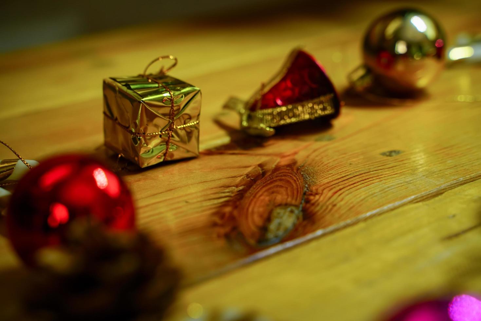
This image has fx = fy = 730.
What's the actual width across the shiny gold ball ornament at [404, 50]?
Options: 10 mm | 18 mm | 5 mm | 33 mm
Answer: 33 mm
Checking: how far is the red ball ornament at [65, 202] from my camera right now?
Options: 180 mm | 51 mm | 96 mm
Answer: 180 mm
Camera-to-shiny gold ball ornament at [404, 50] range?
Options: 76 mm | 281 mm | 146 mm | 40 mm
Answer: 281 mm
